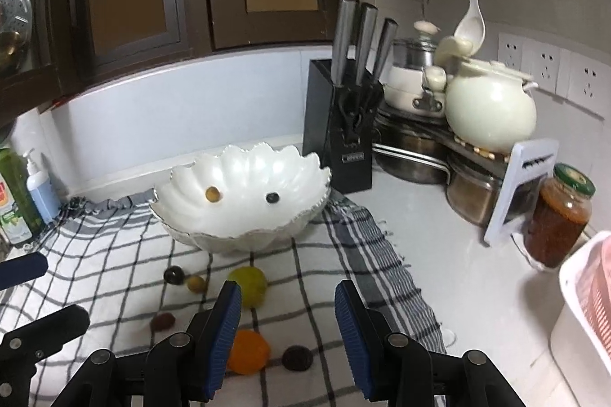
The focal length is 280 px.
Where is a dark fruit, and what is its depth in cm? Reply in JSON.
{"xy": [162, 322], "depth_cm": 27.6}
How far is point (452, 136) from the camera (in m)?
0.383
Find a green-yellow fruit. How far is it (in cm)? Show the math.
Position in the image: (250, 280)
Opposite edges: (240, 267), (260, 304)
Apparent span = √((260 − 240)² + (304 − 267)²) = 42 px
True span ≈ 4.6 cm
Depth = focal length × true span ÷ apparent span = 280 × 4.6 ÷ 42 = 30.7 cm
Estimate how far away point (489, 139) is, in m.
0.305
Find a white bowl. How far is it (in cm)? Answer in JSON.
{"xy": [243, 221], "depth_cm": 43.7}
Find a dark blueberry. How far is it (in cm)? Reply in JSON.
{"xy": [297, 359], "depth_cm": 23.0}
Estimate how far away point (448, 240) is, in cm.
37.3
